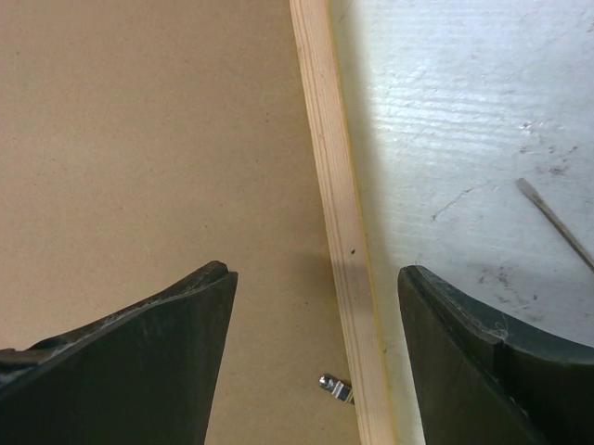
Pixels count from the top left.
To be level with the wood strip at (313, 78), the gripper must still advance 9 cm.
